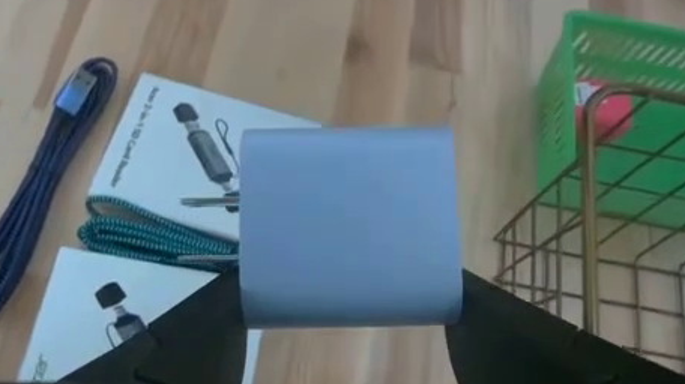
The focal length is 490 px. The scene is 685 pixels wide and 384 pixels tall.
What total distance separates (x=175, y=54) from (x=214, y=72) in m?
0.029

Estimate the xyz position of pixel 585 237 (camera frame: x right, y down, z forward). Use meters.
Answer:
(0.086, 0.017, 0.182)

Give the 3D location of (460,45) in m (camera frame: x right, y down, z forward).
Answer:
(0.081, -0.102, 0.350)

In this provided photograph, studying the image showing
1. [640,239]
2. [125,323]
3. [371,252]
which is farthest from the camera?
[640,239]

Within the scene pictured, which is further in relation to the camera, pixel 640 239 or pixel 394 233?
pixel 640 239

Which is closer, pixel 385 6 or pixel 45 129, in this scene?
pixel 45 129

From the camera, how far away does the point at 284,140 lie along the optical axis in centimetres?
9.7

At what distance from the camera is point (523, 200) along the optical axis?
1.044 ft

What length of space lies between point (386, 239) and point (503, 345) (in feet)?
0.090

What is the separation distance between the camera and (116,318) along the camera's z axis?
0.240m

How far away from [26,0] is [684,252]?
45.8 centimetres

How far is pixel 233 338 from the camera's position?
86 millimetres

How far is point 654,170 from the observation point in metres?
0.336

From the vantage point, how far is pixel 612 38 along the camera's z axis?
0.313 metres

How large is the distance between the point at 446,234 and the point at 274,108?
23.4cm

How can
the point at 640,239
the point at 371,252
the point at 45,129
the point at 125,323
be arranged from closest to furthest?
the point at 371,252, the point at 125,323, the point at 45,129, the point at 640,239

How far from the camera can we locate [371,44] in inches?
13.34

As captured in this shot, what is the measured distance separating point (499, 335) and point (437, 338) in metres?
0.210

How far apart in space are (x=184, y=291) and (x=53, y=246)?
8.2 centimetres

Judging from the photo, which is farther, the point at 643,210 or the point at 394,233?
the point at 643,210

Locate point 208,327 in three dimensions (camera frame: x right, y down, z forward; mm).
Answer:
(-21, 21, 73)

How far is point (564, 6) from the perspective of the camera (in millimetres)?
377

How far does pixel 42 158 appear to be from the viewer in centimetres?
26.5
